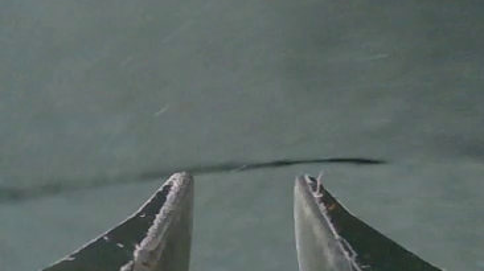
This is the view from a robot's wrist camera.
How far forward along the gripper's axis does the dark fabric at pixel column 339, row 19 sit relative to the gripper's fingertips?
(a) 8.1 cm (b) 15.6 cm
a
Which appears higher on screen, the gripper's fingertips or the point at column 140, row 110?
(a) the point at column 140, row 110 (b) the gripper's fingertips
a
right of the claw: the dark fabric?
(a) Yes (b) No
a
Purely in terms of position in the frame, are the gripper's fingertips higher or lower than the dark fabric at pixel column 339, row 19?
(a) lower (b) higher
a
